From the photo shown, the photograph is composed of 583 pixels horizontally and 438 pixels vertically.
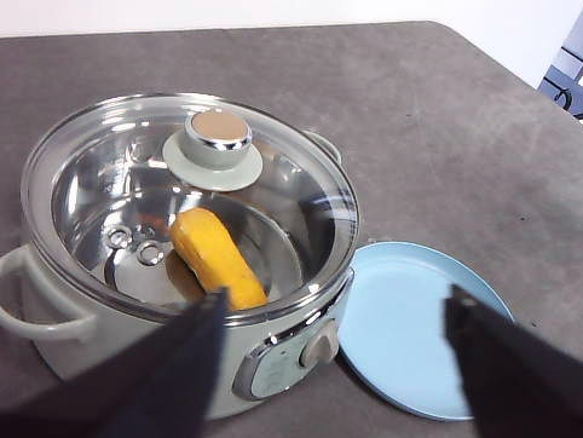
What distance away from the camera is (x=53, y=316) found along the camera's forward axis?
356mm

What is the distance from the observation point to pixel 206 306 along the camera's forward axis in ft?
0.39

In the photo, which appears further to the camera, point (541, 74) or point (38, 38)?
point (541, 74)

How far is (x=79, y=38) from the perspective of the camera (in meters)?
0.77

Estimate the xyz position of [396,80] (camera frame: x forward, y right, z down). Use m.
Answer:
(0.911, 0.177, -0.235)

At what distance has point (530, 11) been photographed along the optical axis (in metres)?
1.36

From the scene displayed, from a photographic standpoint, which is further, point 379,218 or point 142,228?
point 379,218

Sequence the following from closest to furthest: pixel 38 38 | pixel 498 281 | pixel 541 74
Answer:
1. pixel 498 281
2. pixel 38 38
3. pixel 541 74

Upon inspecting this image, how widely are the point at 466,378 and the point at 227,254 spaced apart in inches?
13.33

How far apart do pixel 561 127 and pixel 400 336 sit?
622mm

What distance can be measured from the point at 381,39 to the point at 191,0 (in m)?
0.37

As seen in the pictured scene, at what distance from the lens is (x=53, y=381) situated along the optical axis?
0.43 meters

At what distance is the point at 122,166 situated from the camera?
46.2 centimetres

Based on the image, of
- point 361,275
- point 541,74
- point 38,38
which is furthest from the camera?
point 541,74

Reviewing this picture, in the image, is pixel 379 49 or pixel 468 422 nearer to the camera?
pixel 468 422

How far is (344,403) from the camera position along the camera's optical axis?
462 millimetres

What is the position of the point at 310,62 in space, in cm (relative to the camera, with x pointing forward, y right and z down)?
(88.4, 3.0, -25.5)

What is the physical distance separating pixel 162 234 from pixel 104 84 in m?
0.31

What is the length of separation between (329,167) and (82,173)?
0.643 ft

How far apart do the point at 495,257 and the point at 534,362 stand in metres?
0.59

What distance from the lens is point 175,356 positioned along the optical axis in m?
0.10

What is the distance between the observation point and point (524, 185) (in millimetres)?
768

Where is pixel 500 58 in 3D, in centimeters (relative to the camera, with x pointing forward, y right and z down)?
(143.5, 56.5, -43.5)
